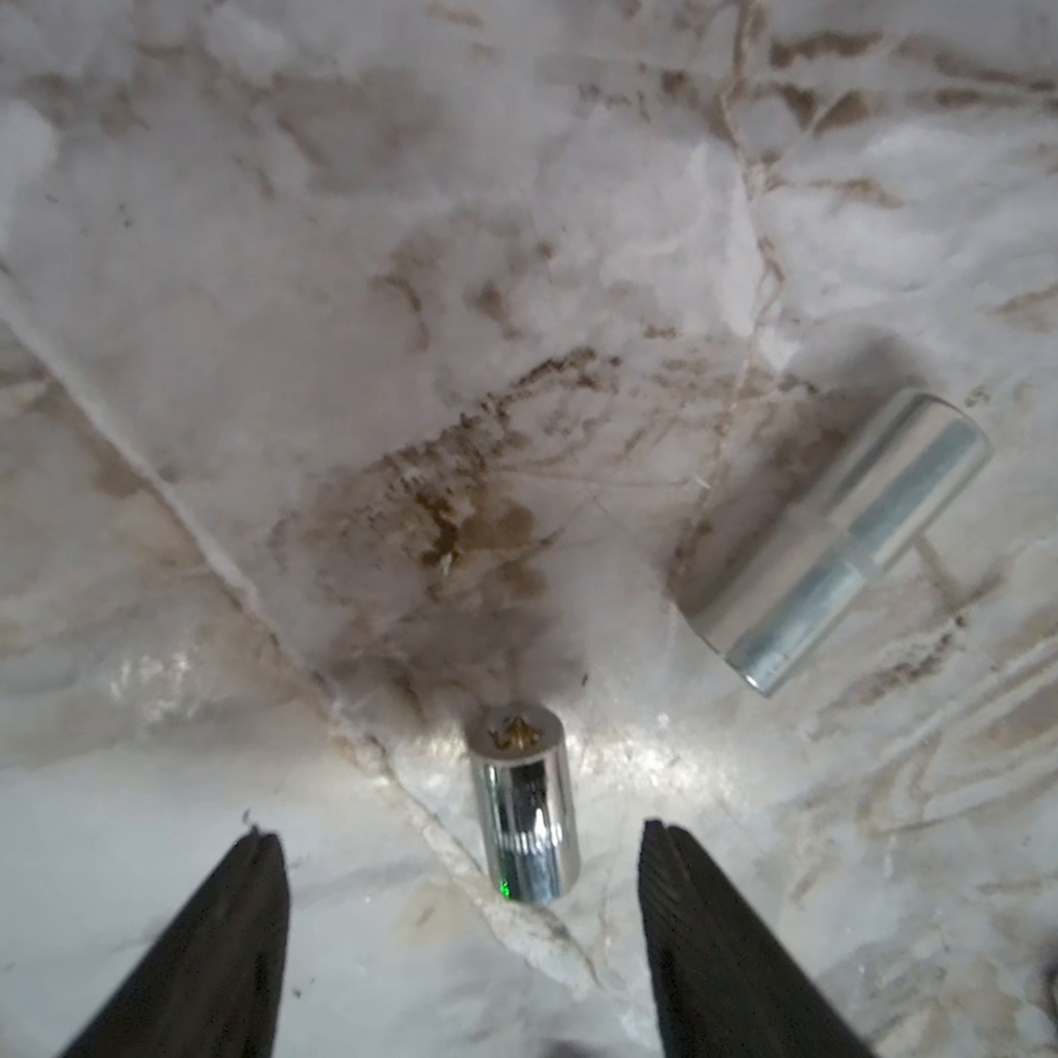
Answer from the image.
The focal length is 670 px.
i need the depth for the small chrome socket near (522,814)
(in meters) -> 0.104 m
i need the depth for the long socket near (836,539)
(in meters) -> 0.100 m
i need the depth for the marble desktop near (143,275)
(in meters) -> 0.095 m
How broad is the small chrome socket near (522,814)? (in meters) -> 0.015 m
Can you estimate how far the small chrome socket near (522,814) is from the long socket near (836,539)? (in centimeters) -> 6.1 cm
